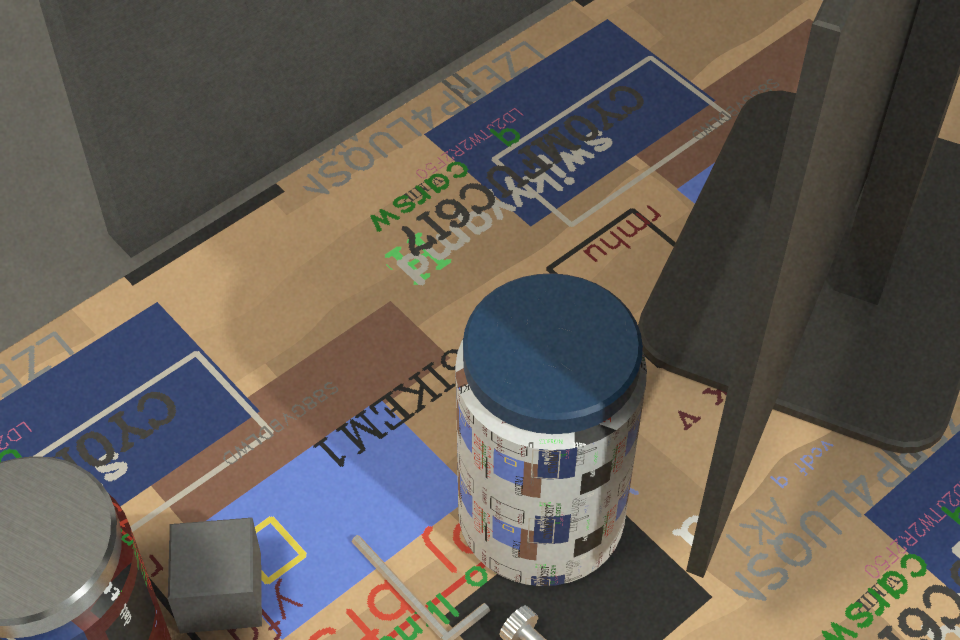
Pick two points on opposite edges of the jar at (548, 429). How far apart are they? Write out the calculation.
Physical size: about 7.9 cm
Edges: (457, 429), (638, 429)
Size in pixels = 638 - 457 = 181 px
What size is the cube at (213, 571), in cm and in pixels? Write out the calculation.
Physical size: about 5.2 cm
Edges: (210, 521), (218, 629)
Size in pixels = sqrt((218 - 210)^2 + (629 - 521)^2) = 108 px
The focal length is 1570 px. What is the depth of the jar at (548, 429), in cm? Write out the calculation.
Distance from the camera = focal length * physical size / size in pixels = 1570 * 7.9 / 181 = 68.5 cm
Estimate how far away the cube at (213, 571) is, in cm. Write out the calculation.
Distance from the camera = focal length * physical size / size in pixels = 1570 * 5.2 / 108 = 75.6 cm
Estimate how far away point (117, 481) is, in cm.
79.7
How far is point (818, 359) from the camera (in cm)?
83.0
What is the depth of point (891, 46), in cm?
63.7
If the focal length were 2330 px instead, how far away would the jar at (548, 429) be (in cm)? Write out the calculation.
Distance from the camera = focal length * physical size / size in pixels = 2330 * 7.9 / 181 = 101.7 cm
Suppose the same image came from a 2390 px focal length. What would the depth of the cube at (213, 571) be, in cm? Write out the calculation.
Distance from the camera = focal length * physical size / size in pixels = 2390 * 5.2 / 108 = 115.1 cm
